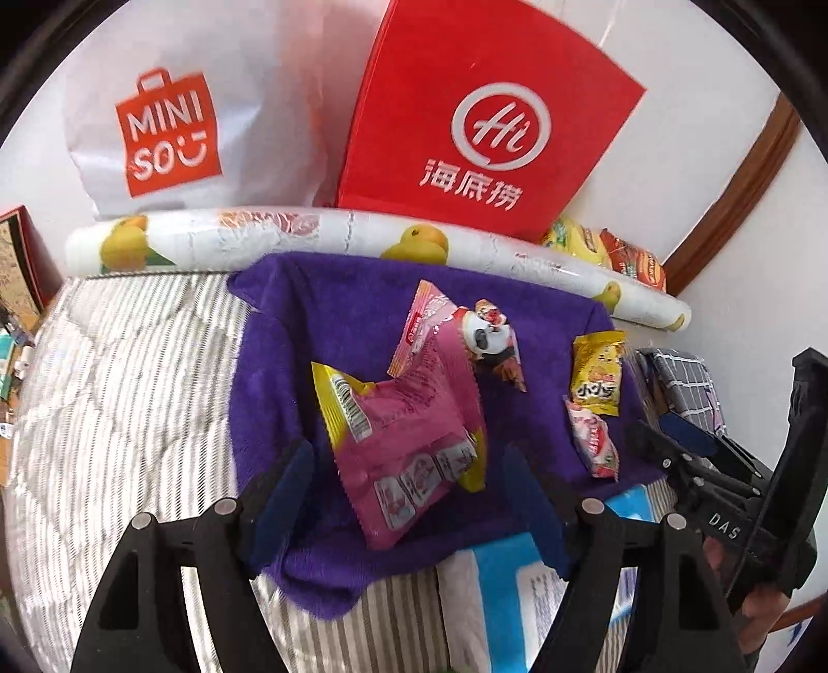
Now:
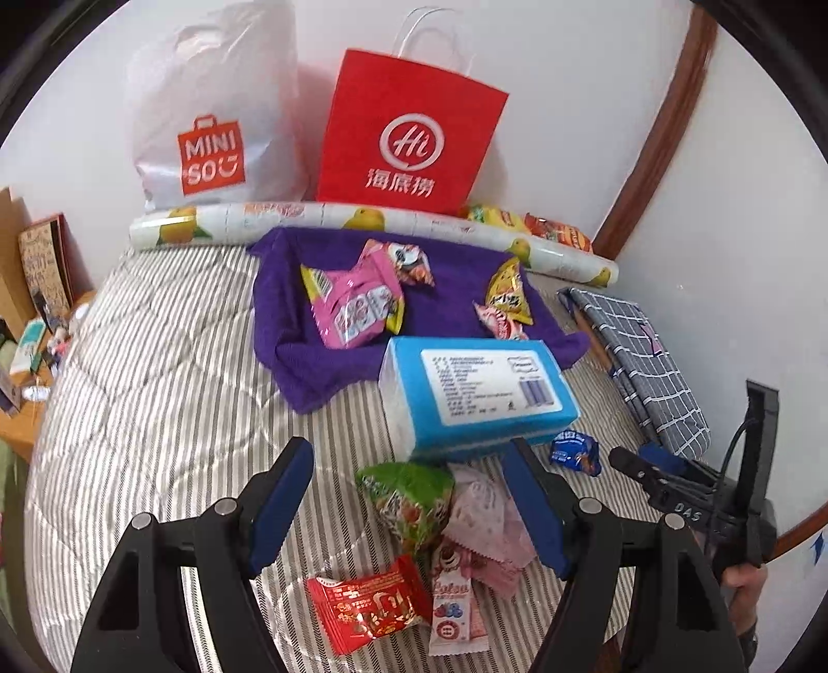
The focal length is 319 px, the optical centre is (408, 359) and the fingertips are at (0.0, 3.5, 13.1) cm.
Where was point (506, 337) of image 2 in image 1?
[596, 453]
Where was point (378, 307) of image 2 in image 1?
[450, 470]
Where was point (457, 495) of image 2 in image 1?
out of view
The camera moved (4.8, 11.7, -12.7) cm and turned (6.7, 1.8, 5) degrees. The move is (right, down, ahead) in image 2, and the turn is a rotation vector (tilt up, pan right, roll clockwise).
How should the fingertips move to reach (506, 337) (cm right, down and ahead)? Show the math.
In image 1: (596, 453)
Lens distortion: too large to triangulate
Depth ≈ 33.9 cm
Right of the camera ≈ 10.8 cm
Down from the camera ≈ -2.4 cm
Offset = (right, down, depth) − fingertips = (10.8, -2.4, 33.9) − (0.0, 3.5, 13.1) = (10.8, -5.9, 20.8) cm
Would the fingertips close on that exact spot? no
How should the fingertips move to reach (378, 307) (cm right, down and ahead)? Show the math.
In image 1: (450, 470)
Lens distortion: small
With the camera's turn undone = (450, 470) rotated by (-6.7, -1.8, -5) degrees = (453, 509)
Disparity in y = 509 − 307 = 202 px
Pixels from centre = 509 − 359 = 150 px
Depth = (focal length × move down − pixels from centre × move ahead) ÷ disparity = (319 × 11.7 − 150 × (-12.7)) ÷ 202 = (3732.3 − (-1905)) ÷ 202 = 5637.3 ÷ 202 = 27.9 cm
Right of the camera = (x − centre x) × depth ÷ focal length = (378 − 408) × 27.9 ÷ 319 = -2.6 cm
Down from the camera = (y − centre y) × depth ÷ focal length = (307 − 359) × 27.9 ÷ 319 = -4.5 cm
Offset = (right, down, depth) − fingertips = (-2.6, -4.5, 27.9) − (0.0, 3.5, 13.1) = (-2.6, -8.0, 14.8) cm
Would the fingertips close on that exact spot? no
